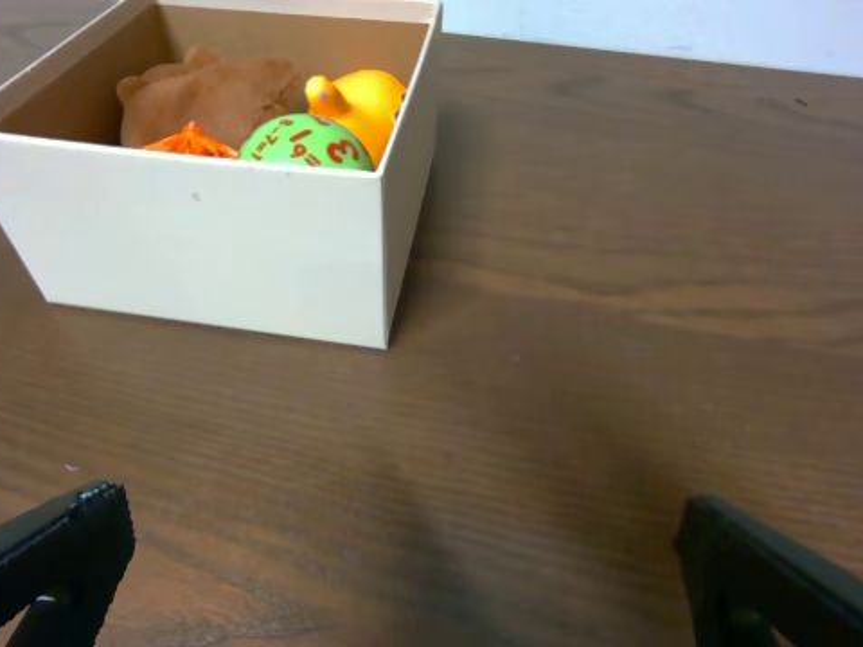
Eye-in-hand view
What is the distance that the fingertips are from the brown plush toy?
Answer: 29.1 centimeters
